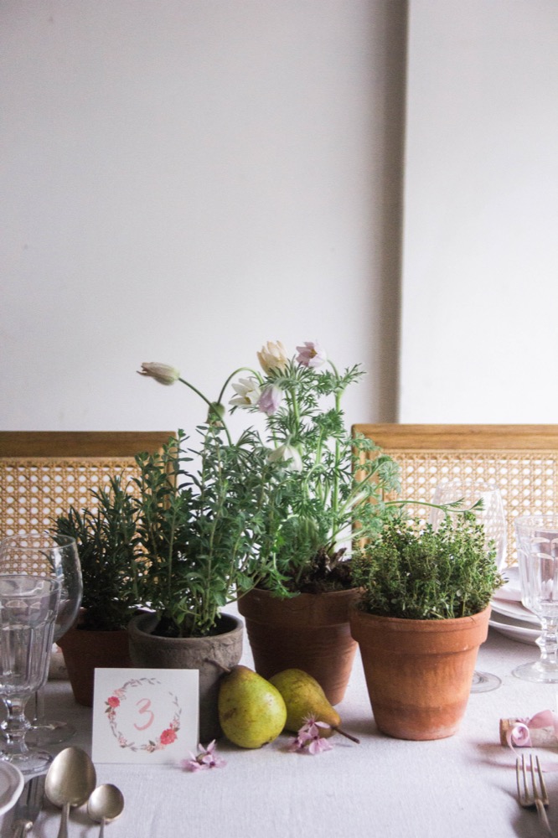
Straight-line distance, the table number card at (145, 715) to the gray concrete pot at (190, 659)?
Around 61 mm

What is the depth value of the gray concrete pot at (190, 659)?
Around 1130 mm

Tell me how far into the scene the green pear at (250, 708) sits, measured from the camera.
Around 1113 mm

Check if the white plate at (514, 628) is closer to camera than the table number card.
No

